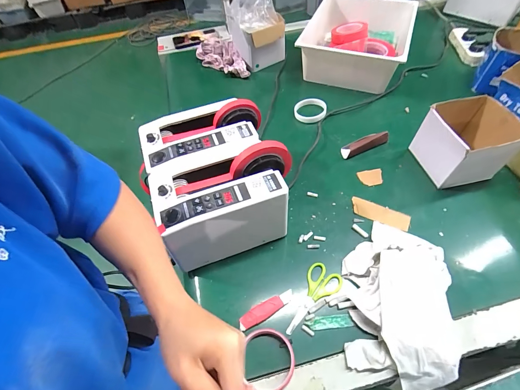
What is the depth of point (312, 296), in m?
0.473
